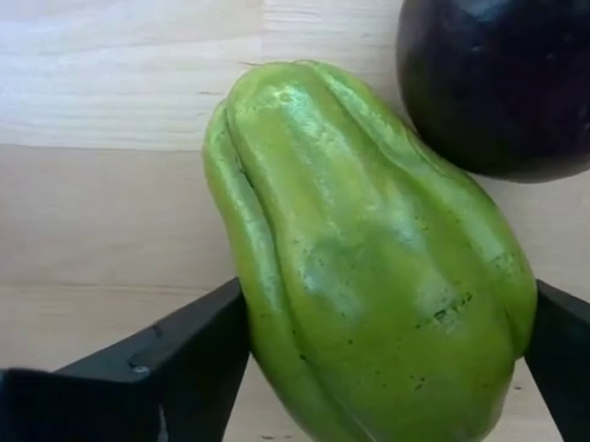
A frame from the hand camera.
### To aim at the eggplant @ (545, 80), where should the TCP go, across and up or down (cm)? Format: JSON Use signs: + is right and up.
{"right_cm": 2.8, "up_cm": 5.5}

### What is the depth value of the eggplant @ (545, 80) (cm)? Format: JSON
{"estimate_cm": 7.2}

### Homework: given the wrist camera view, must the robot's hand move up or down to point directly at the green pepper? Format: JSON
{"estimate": "up"}

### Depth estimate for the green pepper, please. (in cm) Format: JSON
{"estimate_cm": 8.1}

